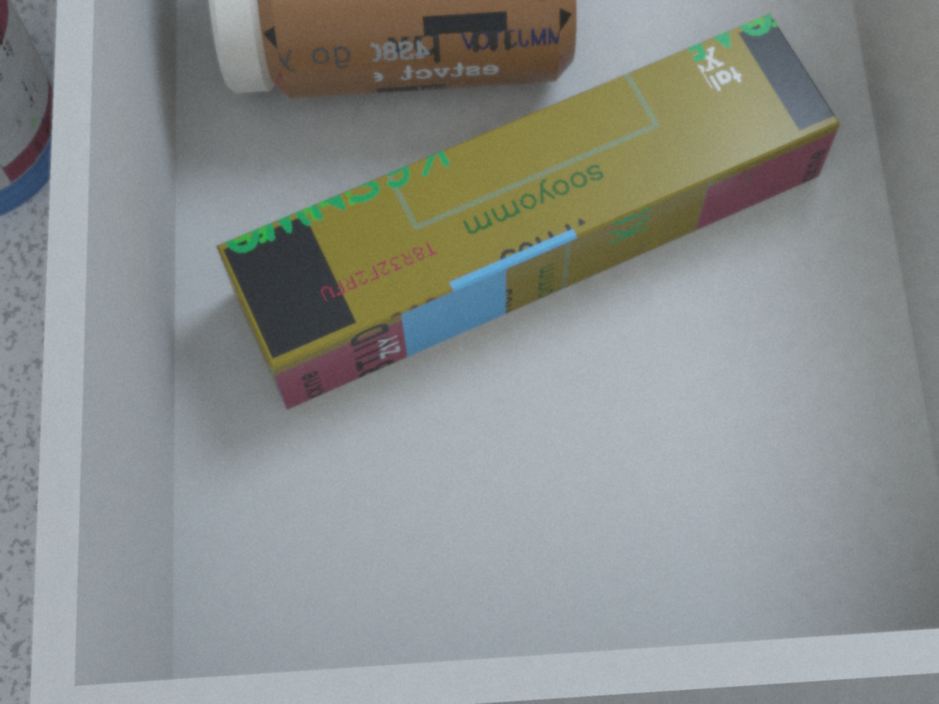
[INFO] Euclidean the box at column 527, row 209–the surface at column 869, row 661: 19.0 centimetres.
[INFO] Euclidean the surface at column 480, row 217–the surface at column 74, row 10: 13.7 centimetres.
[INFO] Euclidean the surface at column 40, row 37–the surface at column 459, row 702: 32.0 centimetres.
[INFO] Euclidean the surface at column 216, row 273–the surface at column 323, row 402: 5.9 centimetres.
